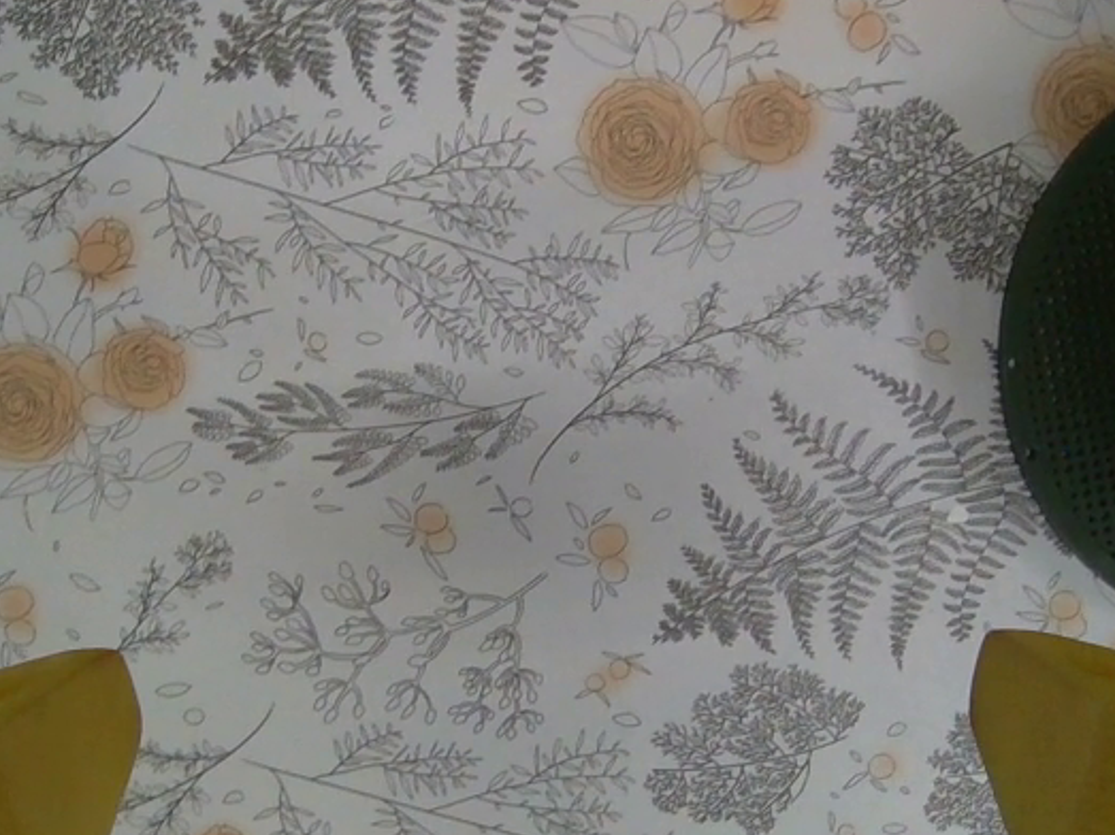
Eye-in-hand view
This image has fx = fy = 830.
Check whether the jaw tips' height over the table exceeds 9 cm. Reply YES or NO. YES.
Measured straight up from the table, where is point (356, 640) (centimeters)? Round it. 0
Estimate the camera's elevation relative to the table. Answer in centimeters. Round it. 27
